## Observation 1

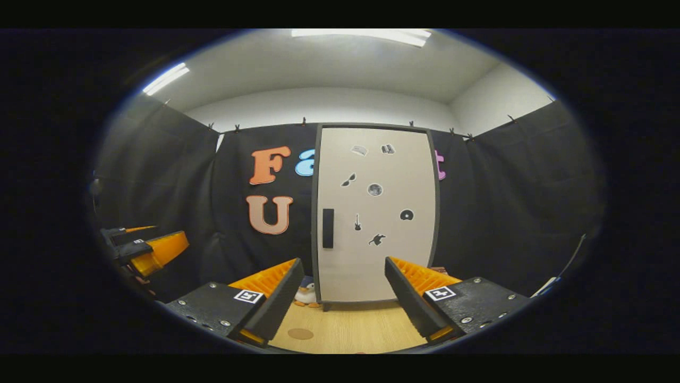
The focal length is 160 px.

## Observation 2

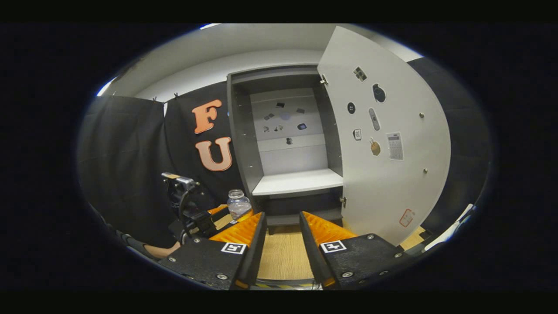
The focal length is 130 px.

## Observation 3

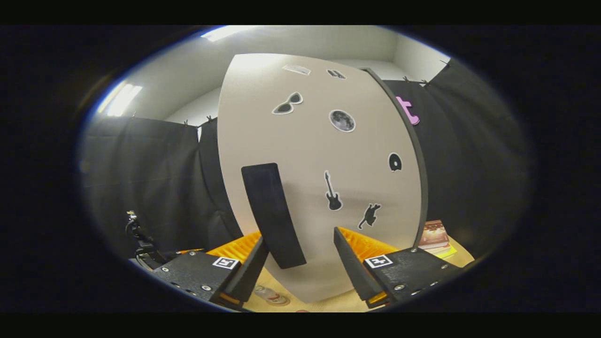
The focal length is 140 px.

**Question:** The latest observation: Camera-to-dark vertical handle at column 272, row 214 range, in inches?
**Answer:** 4.7 inches.

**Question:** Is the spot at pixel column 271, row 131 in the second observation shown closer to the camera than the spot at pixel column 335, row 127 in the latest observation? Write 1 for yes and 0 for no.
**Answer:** 0

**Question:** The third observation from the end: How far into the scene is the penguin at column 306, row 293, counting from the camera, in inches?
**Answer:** 26.5 inches.

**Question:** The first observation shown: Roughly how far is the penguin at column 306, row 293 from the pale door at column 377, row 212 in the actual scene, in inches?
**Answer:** 23.1 inches.

